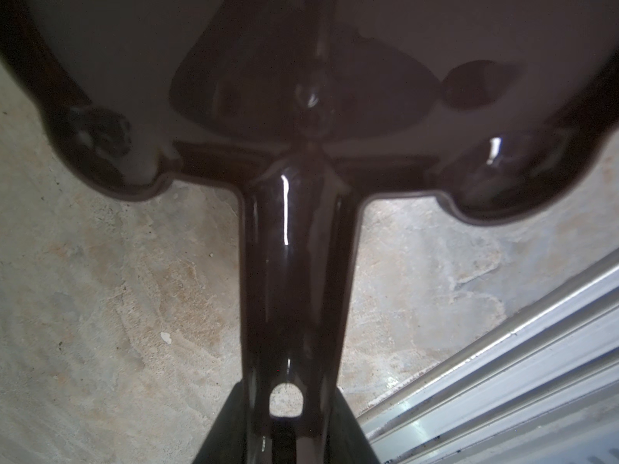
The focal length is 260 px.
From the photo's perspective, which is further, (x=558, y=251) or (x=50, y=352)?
(x=50, y=352)

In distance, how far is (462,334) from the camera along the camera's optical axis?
0.14 m

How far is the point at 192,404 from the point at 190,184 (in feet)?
0.50

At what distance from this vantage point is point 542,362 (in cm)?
13.8

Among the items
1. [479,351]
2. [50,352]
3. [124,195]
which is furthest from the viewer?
[50,352]

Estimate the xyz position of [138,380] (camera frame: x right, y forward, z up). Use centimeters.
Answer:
(-12.2, 16.6, -9.9)

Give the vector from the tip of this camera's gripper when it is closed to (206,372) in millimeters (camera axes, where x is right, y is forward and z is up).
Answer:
(-56, 68, -29)

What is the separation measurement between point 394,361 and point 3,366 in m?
0.29

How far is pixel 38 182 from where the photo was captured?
0.11 m

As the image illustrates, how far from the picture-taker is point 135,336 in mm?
149

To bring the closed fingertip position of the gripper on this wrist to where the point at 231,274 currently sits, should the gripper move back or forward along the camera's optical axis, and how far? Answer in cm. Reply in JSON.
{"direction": "forward", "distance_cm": 3.8}

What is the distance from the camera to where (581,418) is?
0.15 metres

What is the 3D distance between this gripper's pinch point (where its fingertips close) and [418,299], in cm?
7.9

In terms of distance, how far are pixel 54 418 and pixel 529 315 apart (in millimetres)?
351

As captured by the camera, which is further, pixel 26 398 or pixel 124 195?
pixel 26 398

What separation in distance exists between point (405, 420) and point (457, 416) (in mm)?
29

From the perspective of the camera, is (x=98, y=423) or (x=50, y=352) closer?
(x=50, y=352)

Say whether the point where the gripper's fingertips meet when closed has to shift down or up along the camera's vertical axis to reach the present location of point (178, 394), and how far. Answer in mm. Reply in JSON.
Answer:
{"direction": "down", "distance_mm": 52}

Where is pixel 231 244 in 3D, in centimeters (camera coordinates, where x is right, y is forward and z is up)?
(-3.9, 12.2, -0.6)

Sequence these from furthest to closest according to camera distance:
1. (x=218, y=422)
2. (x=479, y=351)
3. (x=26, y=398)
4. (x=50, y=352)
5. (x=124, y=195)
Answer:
(x=26, y=398) → (x=50, y=352) → (x=479, y=351) → (x=124, y=195) → (x=218, y=422)

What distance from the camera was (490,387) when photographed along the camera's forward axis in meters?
0.15

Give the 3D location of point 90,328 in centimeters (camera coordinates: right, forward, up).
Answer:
(-14.1, 14.9, -5.8)

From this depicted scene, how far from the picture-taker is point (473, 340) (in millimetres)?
138

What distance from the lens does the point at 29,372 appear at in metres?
0.17

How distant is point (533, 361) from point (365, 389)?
0.08 metres

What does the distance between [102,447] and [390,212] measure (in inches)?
12.20

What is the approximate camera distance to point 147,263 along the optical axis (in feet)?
0.42
